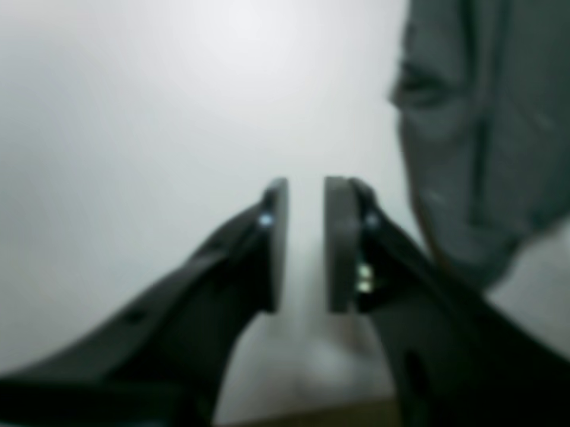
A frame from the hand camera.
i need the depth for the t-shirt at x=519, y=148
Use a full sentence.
The z-distance from the camera to the t-shirt at x=519, y=148 is 0.141 m.
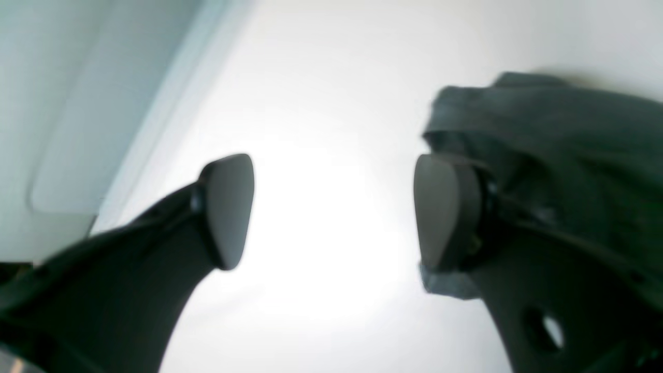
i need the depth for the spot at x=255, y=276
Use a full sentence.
The z-distance from the camera to the spot at x=255, y=276 is 0.298 m.
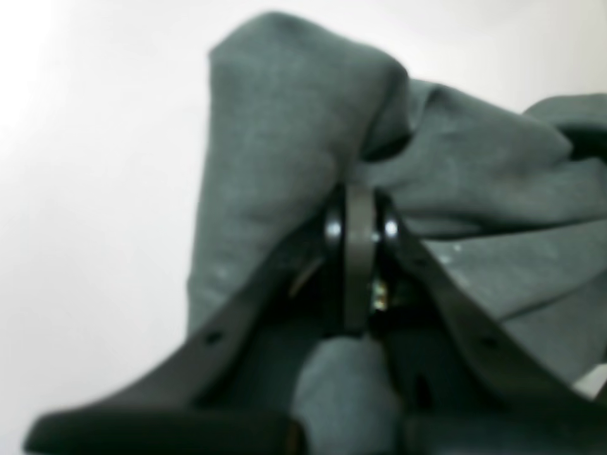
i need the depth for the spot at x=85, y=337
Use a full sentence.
The z-distance from the camera to the spot at x=85, y=337 is 0.111 m.
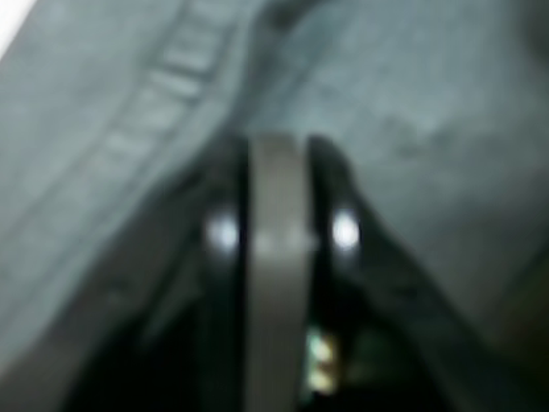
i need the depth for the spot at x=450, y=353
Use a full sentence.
The z-distance from the camera to the spot at x=450, y=353 is 0.076 m.
